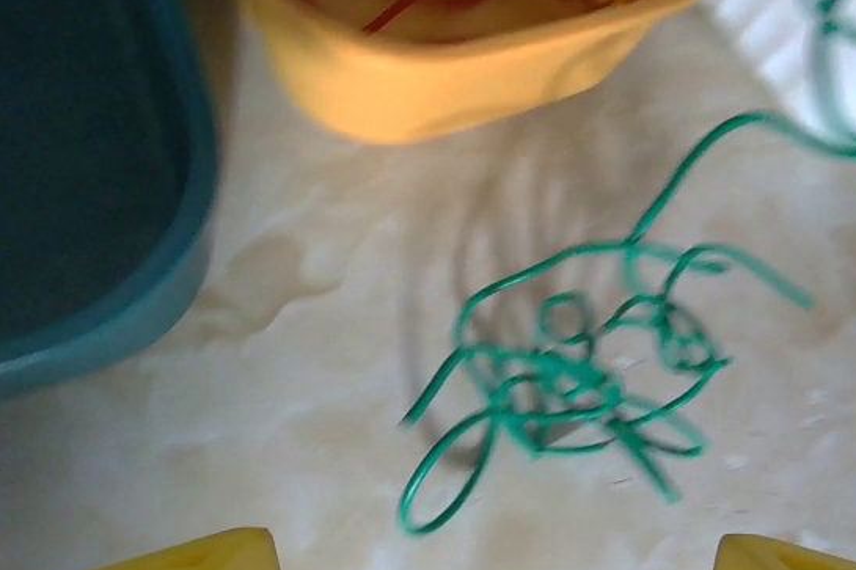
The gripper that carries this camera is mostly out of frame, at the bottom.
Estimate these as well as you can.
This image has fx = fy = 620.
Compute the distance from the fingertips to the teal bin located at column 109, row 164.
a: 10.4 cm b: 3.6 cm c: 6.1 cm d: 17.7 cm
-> d: 17.7 cm
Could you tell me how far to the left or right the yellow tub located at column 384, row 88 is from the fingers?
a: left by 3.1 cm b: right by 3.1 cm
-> a: left by 3.1 cm
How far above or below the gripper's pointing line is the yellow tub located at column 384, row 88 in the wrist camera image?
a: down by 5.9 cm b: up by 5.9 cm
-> b: up by 5.9 cm
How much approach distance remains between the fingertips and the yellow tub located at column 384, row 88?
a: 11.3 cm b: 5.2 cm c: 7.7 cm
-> a: 11.3 cm
